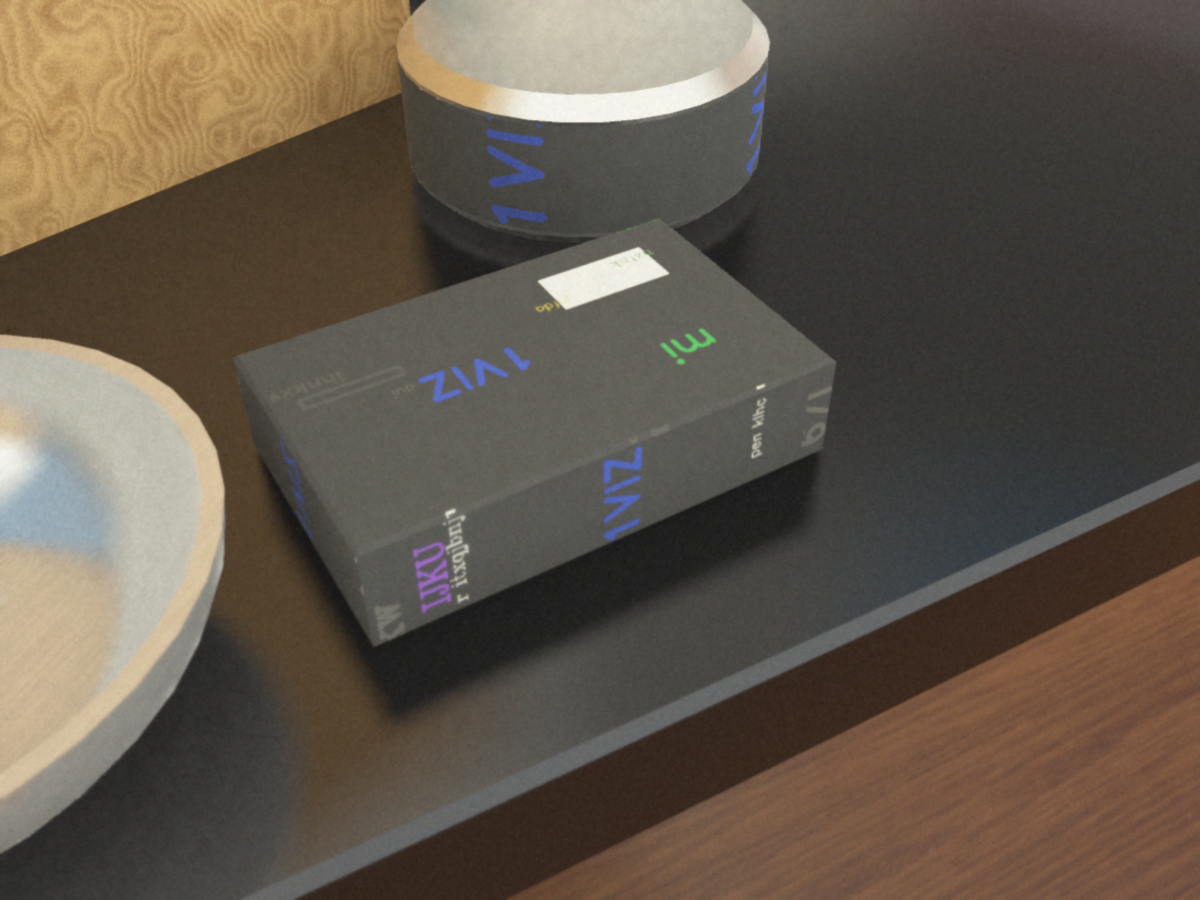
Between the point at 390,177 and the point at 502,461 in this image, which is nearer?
the point at 502,461

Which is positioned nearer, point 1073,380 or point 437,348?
point 437,348

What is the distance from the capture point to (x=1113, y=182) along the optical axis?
0.944 ft

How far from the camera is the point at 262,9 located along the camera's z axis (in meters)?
0.283

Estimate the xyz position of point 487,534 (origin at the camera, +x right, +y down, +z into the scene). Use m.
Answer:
(-0.017, 0.013, 0.181)

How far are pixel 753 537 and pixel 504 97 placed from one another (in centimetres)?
10.8

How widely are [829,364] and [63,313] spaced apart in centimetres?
15.7

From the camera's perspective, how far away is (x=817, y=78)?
33.0 centimetres

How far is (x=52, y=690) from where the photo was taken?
172 millimetres

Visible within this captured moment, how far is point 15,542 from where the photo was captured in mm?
192

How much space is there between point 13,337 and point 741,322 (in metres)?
0.119

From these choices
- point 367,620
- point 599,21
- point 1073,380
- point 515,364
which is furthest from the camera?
point 599,21

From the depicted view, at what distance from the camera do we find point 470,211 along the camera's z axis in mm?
267

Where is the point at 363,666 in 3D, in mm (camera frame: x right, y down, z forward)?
(-35, 32, 180)

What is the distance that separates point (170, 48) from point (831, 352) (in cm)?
16.2

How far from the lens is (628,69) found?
25.4cm

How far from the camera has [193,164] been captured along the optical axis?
289mm
